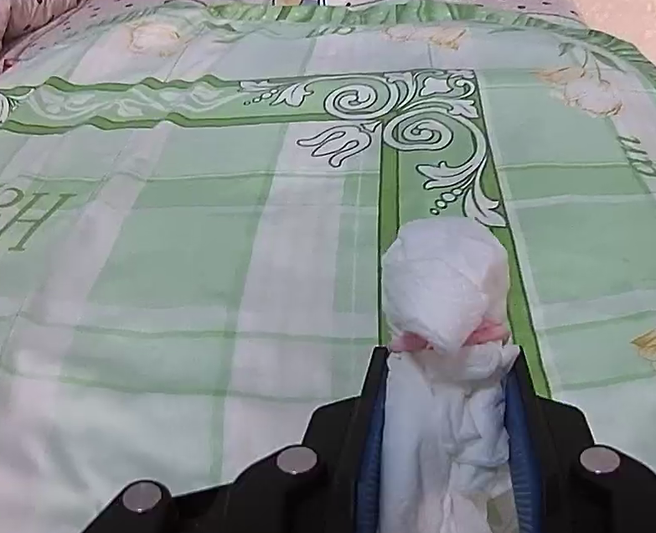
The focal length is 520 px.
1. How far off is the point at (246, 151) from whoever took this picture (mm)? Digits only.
480
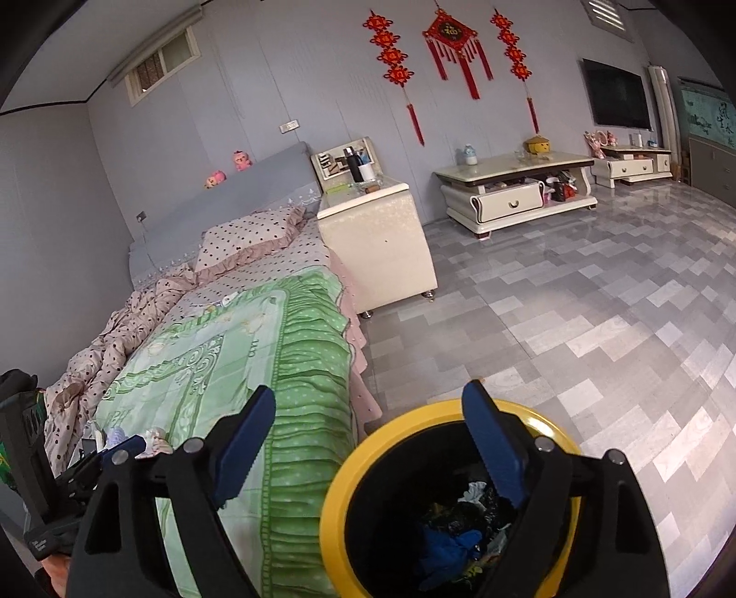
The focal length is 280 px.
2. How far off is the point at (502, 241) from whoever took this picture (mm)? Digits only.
1717
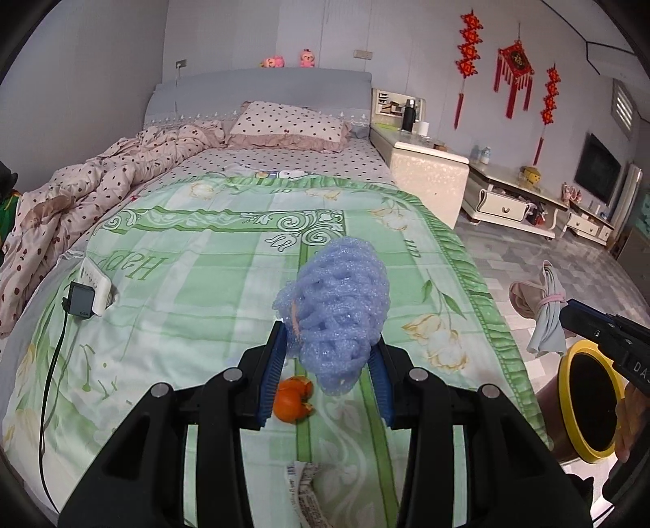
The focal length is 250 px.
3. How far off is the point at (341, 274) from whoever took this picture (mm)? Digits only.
100
